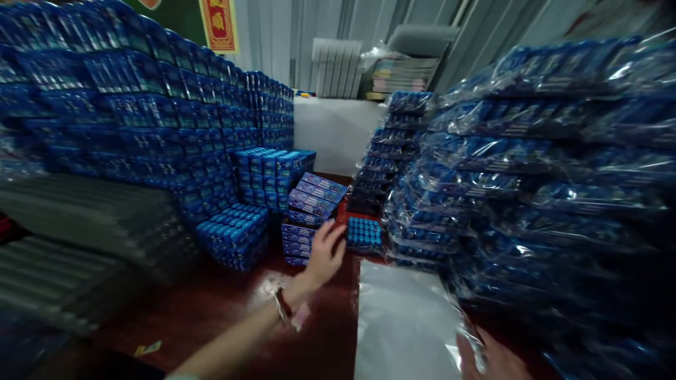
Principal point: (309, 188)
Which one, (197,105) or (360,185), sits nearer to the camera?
(197,105)

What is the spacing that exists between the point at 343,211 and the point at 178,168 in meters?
0.703

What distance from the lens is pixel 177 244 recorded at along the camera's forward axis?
0.439m

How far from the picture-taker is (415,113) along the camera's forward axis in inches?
22.66

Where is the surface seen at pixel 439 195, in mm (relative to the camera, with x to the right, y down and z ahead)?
(296, 20, 380)

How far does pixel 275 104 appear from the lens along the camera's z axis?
0.627 metres

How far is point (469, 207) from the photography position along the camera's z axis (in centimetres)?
37.9

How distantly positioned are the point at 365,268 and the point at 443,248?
0.746 ft

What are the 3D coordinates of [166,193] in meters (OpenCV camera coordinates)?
(-0.326, 0.014, 0.380)

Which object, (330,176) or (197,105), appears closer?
(197,105)

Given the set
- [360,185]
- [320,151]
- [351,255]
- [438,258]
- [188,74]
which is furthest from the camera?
[320,151]

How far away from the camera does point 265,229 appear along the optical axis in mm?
541

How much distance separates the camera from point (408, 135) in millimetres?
629

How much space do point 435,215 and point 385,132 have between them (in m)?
0.443

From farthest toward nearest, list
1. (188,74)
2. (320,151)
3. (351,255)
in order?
(320,151) → (351,255) → (188,74)

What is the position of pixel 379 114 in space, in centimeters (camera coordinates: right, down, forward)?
(31.4, -44.2, 74.7)

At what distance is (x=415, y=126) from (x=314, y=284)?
72.2cm

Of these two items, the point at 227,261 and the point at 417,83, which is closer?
the point at 227,261

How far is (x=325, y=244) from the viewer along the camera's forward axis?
33.1 centimetres

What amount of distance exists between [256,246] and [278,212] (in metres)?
0.149

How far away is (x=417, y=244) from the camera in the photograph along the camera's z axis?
45.3 centimetres

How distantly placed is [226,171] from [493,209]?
0.663 meters

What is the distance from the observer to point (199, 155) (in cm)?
39.4
